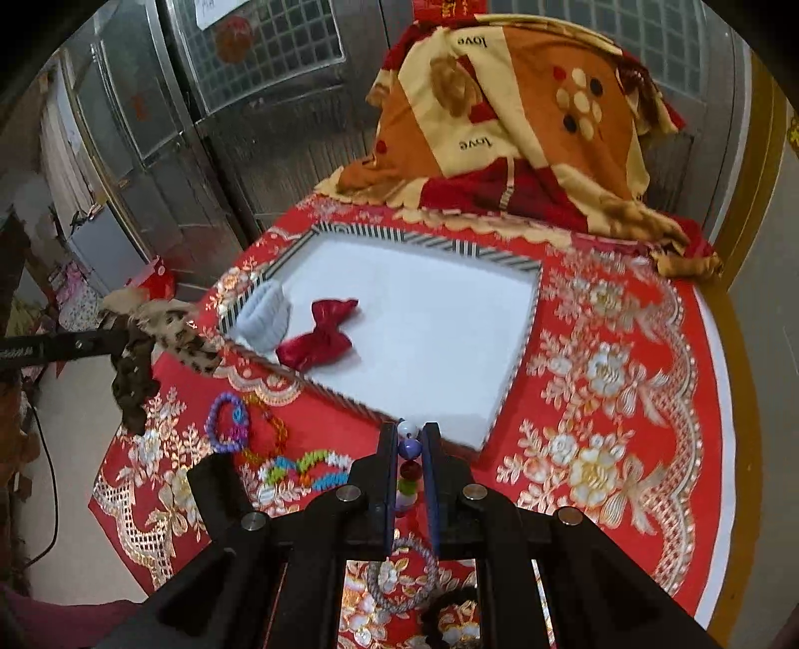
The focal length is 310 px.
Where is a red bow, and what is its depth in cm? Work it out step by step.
Pixel: (323, 345)
Edges: (295, 370), (353, 299)
Span in pixels = √((353 - 295)² + (370 - 299)²) = 92 px
True span ≈ 9.8 cm
Depth = focal length × true span / span in pixels = 310 × 9.8 / 92 = 33.0 cm
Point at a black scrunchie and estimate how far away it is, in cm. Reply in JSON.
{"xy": [459, 595], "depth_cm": 17.1}
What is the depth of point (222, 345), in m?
0.359
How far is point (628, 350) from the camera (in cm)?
27.2
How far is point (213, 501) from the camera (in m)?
0.216
